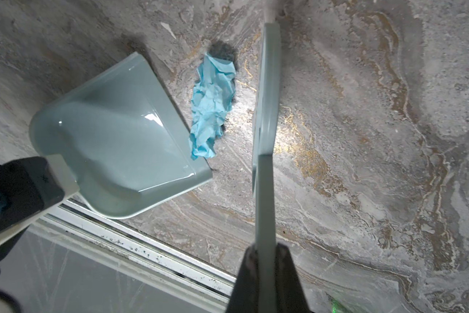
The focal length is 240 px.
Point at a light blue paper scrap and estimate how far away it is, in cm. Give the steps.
Position in the image: (214, 88)
Opposite edges: (200, 156), (220, 59)
Size in pixels = sqrt((220 - 200)^2 + (156 - 59)^2) = 99 px
True size ≈ 8.3 cm
Distance = focal length * true size / size in pixels = 240 * 8.3 / 99 = 20.1 cm
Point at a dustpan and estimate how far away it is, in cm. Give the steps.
Position in the image: (115, 129)
Opposite edges: (79, 86), (152, 206)
Size in pixels = sqrt((152 - 79)^2 + (206 - 86)^2) = 140 px
True size ≈ 13.0 cm
Distance = focal length * true size / size in pixels = 240 * 13.0 / 140 = 22.3 cm
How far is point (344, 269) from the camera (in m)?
0.289
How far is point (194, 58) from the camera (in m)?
0.206
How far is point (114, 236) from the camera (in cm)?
32.0
